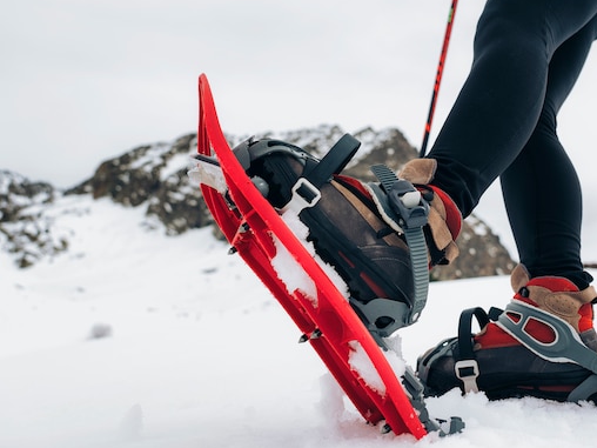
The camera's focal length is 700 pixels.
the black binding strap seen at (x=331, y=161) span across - 1.1 inches
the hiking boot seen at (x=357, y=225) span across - 5.2 inches
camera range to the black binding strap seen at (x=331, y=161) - 33.3 inches
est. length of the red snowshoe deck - 19.7 inches
